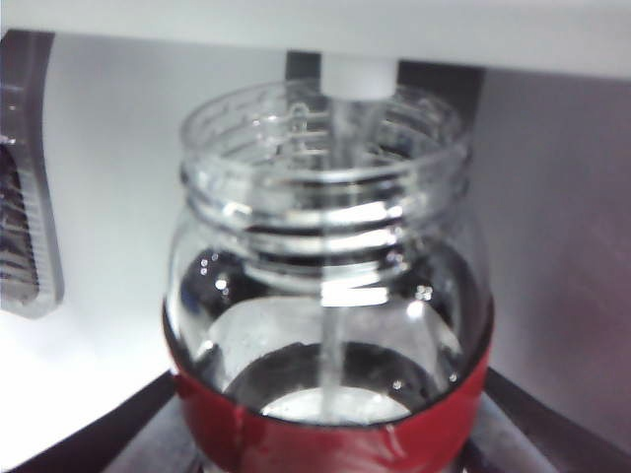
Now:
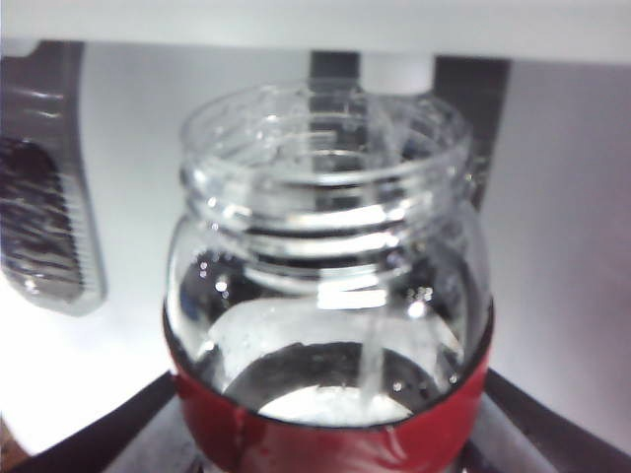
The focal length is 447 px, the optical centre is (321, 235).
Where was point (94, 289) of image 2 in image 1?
[49, 290]
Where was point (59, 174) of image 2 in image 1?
[18, 170]
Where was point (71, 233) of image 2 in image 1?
[28, 231]
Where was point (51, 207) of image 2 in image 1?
[9, 203]
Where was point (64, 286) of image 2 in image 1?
[19, 286]
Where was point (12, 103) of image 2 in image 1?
out of view
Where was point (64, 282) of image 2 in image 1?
[20, 282]
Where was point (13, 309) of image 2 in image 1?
out of view
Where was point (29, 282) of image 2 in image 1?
out of view
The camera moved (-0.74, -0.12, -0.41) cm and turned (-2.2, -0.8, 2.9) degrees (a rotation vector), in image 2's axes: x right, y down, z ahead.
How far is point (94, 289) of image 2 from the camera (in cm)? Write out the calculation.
In image 1: (49, 290)
Lens distortion: small
Corrected for the turn = (49, 290) rotated by (2.2, 0.8, -2.9) degrees = (61, 286)
Disparity in x = 61 − 94 = -33 px
Pixels from centre = 61 − 321 = -260 px
Depth = (focal length × move right − pixels from centre × move ahead) ÷ disparity = (447 × (-0.74) − (-260) × (-0.41)) ÷ (-33) = (-330.78 − 106.6) ÷ (-33) = -437.38 ÷ (-33) = 13.3 cm
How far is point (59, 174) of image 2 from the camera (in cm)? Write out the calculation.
In image 1: (18, 170)
Lens distortion: small
Corrected for the turn = (18, 170) rotated by (2.2, 0.8, -2.9) degrees = (22, 168)
Disparity in x = 22 − 59 = -37 px
Pixels from centre = 22 − 321 = -299 px
Depth = (focal length × move right − pixels from centre × move ahead) ÷ disparity = (447 × (-0.74) − (-299) × (-0.41)) ÷ (-37) = (-330.78 − 122.59) ÷ (-37) = -453.37 ÷ (-37) = 12.3 cm
